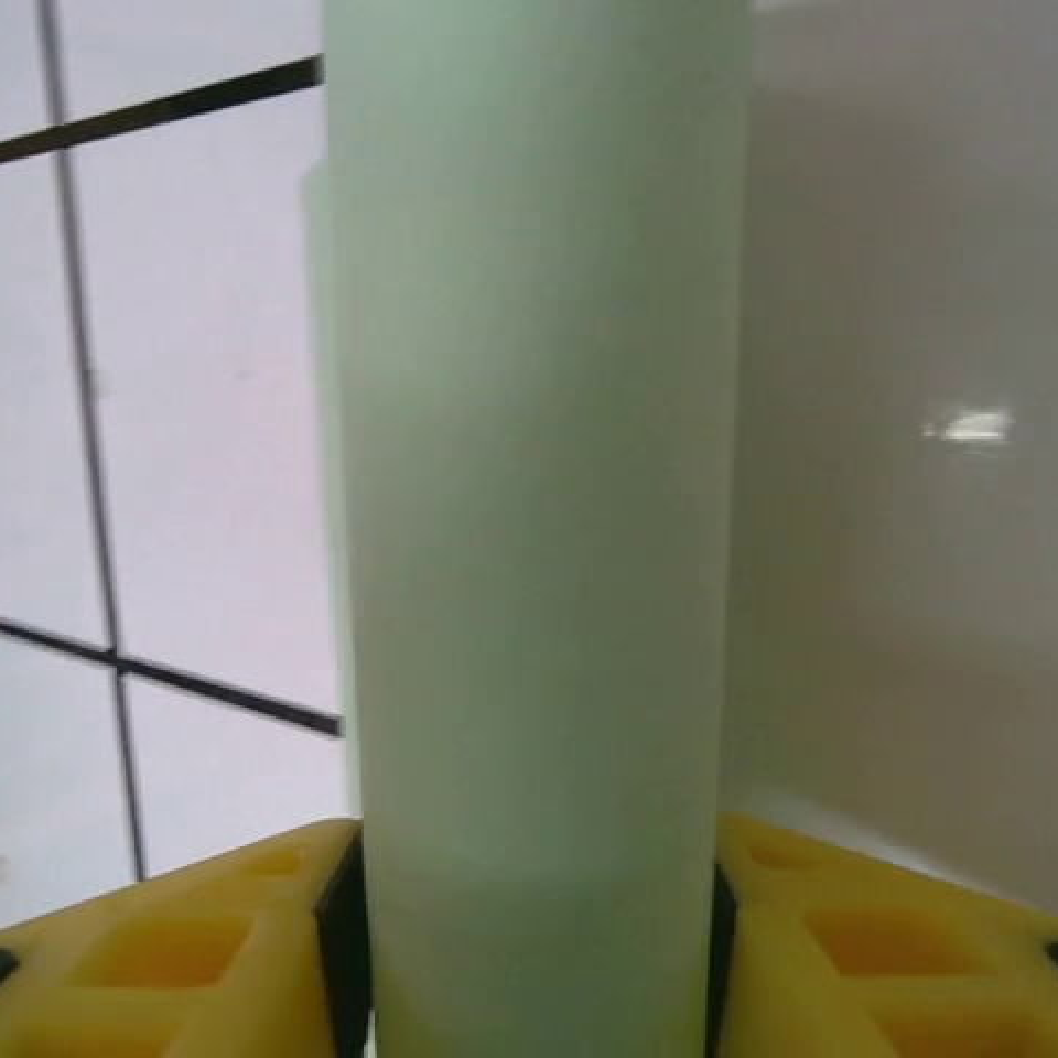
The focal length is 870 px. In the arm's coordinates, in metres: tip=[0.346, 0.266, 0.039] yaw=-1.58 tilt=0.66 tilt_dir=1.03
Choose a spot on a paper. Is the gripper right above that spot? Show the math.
Paper: at (536, 155)
Going straight down, the gripper lands at: (523, 859)
Gap right in the picture: about 0.017 m
Gap up in the picture: about 0.063 m
Picture right, in the arm's axes = (cos(yaw), sin(yaw)) = (cos(-1.58), sin(-1.58)) = (-0.009, -1.000)
Picture up, in the arm's axes = (-sin(yaw), cos(yaw)) = (1.000, -0.009)
Move = gap right * picture right + gap up * picture up = 0.017 * (-0.009, -1.000) + 0.063 * (1.000, -0.009) = (0.063, -0.018) m
Goal = tip + move = (0.346, 0.266) + (0.063, -0.018) = (0.409, 0.248) m
Length of the move = sqrt(0.063^2 + (-0.018)^2) = 0.066 m
Lined up (within 0.02 m)? 0.066 >= 0.02, so no
